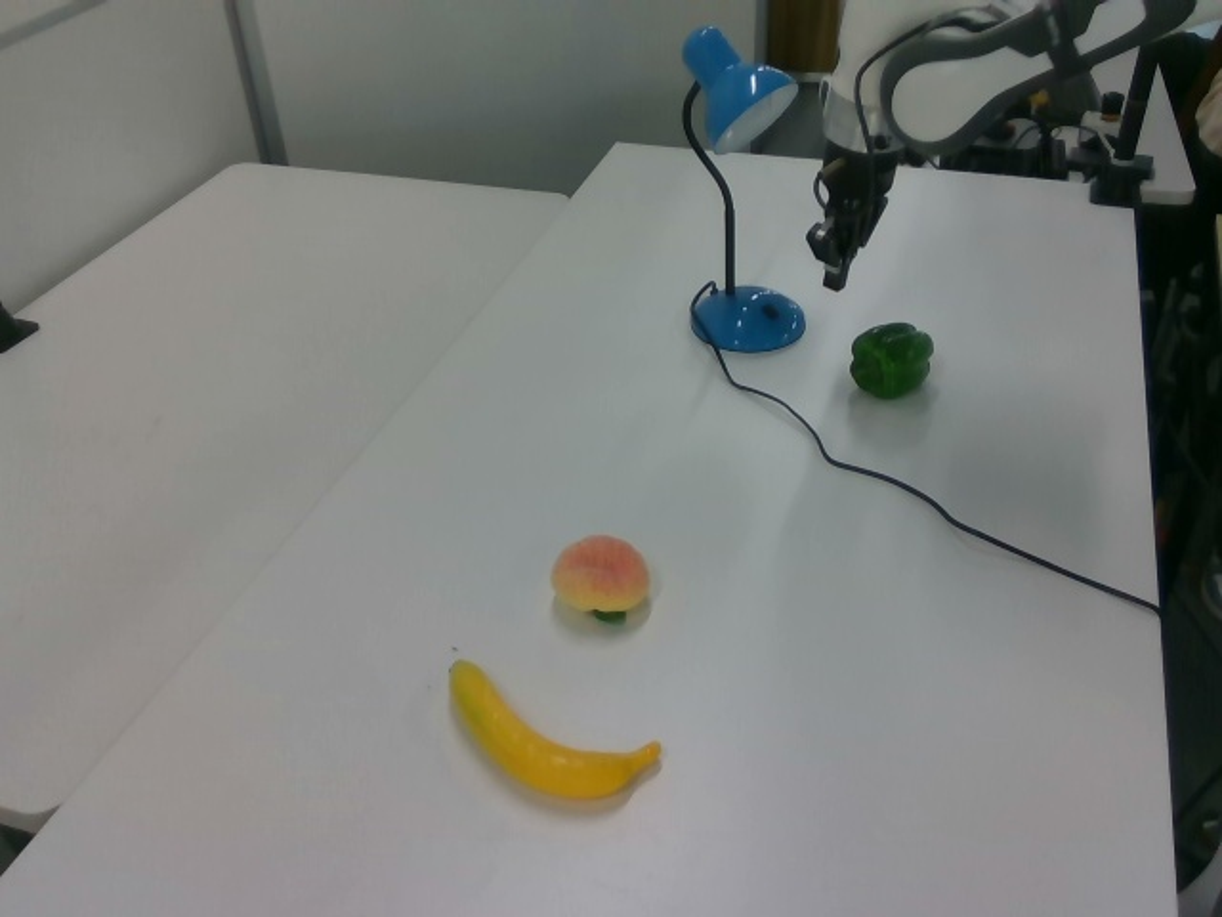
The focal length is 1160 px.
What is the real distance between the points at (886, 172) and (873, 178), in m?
0.016
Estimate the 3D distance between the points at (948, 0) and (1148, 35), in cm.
19.9
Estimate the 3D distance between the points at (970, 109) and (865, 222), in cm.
26.6
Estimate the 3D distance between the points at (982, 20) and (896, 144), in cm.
14.9
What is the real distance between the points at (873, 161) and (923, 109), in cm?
16.4
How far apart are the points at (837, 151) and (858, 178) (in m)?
0.034
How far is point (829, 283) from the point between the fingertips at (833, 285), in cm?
1.8
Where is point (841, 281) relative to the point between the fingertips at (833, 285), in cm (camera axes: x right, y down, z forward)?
0.5, -0.2, -1.8
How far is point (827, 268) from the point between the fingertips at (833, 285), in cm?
3.1
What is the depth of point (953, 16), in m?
1.038
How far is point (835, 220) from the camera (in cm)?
119.7
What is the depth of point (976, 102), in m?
0.970
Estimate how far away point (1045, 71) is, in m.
0.939
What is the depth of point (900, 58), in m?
0.999
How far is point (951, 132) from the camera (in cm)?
99.2
